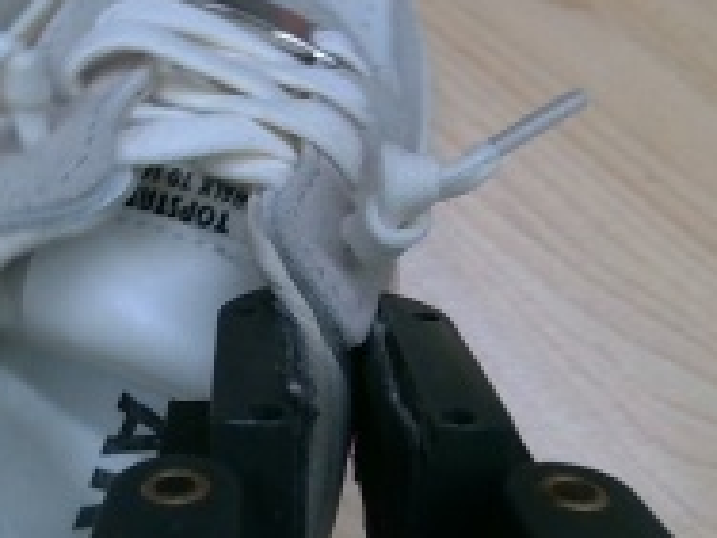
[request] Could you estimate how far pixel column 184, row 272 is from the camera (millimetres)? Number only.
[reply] 104
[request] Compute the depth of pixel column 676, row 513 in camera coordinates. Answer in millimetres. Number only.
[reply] 185
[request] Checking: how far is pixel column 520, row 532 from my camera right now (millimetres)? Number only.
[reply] 69
